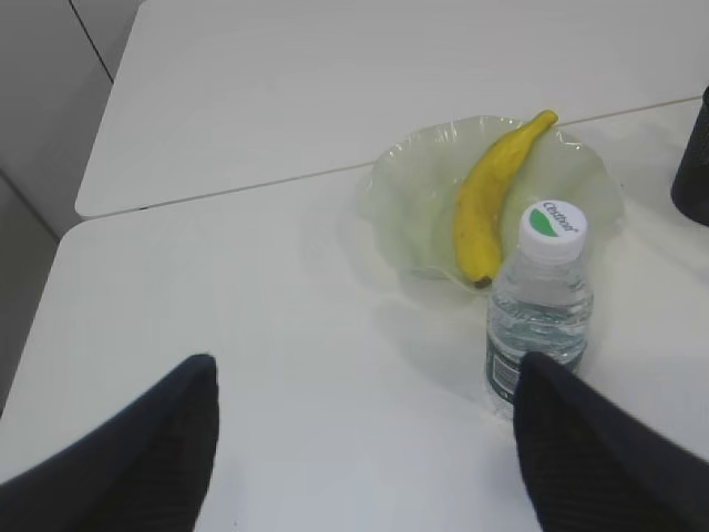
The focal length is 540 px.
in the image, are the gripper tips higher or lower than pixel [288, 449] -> higher
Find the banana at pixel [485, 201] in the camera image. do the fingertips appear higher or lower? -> lower
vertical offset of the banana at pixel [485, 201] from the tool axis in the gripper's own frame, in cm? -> 6.1 down
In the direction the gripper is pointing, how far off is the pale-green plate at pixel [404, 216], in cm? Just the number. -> 40.0
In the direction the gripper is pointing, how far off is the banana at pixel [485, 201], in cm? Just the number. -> 36.6
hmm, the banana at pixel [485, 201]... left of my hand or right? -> right
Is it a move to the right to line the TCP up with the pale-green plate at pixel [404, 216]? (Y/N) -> Y
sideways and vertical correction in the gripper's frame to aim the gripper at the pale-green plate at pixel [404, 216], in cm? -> 4.3 right, then 8.7 down
